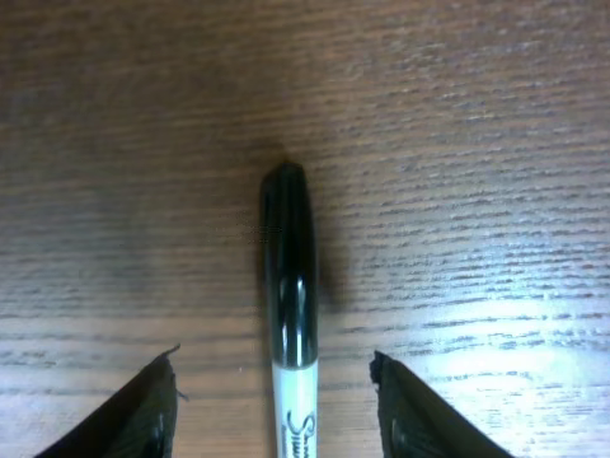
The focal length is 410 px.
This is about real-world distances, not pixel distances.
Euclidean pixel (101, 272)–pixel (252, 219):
4.6 cm.
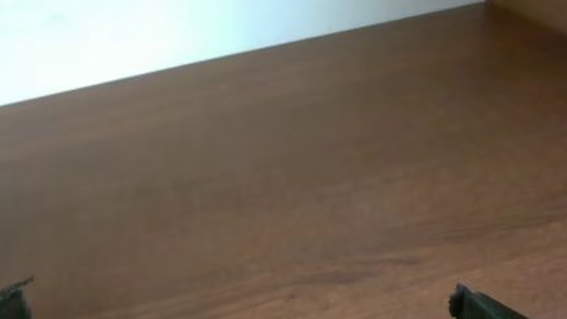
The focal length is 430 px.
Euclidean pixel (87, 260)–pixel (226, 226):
11.8 cm.
